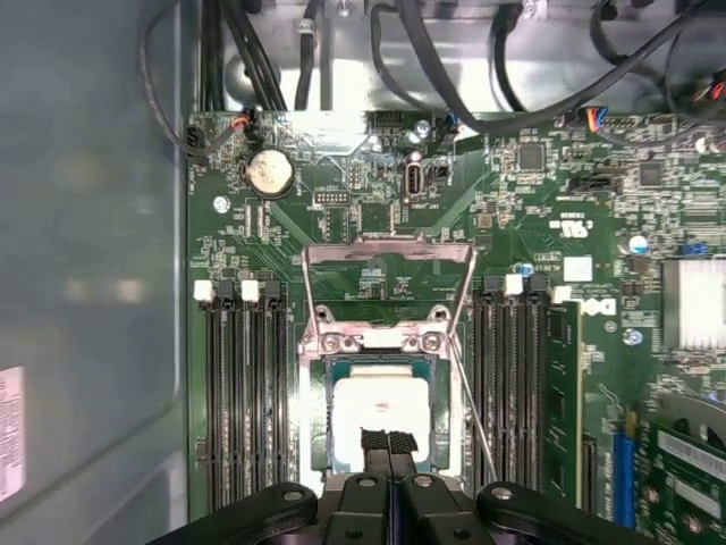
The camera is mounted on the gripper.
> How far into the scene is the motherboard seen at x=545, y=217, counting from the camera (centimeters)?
21.7 centimeters or so.
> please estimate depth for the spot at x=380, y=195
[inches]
8.5 inches from the camera.
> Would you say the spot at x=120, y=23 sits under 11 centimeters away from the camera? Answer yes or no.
no
